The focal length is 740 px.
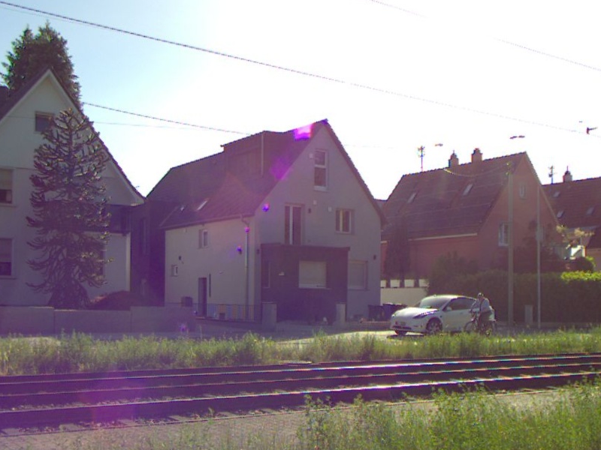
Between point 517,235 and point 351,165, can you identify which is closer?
point 351,165

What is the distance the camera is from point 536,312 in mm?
39973

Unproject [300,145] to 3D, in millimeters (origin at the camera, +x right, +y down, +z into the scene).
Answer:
(-112, -3834, 38082)

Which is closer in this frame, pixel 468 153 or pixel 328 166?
pixel 328 166

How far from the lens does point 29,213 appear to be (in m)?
29.5

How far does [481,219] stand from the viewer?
4663 centimetres

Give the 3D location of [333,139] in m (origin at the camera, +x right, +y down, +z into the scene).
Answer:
(1.62, -4.27, 39.48)

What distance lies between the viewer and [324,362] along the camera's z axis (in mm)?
15912

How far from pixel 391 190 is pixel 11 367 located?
149 feet

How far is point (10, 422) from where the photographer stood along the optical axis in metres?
8.06

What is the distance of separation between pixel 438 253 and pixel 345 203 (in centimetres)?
750

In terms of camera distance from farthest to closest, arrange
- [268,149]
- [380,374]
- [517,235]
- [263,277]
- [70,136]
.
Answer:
[517,235], [268,149], [263,277], [70,136], [380,374]

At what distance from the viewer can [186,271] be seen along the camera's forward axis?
134 feet

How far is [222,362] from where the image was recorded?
47.8ft

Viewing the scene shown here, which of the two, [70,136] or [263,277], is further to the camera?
[263,277]

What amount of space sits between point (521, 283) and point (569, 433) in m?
33.6

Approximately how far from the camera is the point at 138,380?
12.4 m

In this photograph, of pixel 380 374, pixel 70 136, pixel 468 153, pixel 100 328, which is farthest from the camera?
pixel 468 153

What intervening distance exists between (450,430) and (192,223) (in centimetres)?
3528

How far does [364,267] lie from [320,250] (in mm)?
4717

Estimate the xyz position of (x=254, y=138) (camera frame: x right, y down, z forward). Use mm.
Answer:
(-2480, -4317, 38804)

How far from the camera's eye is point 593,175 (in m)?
63.2

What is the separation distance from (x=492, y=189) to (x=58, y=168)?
2927 centimetres
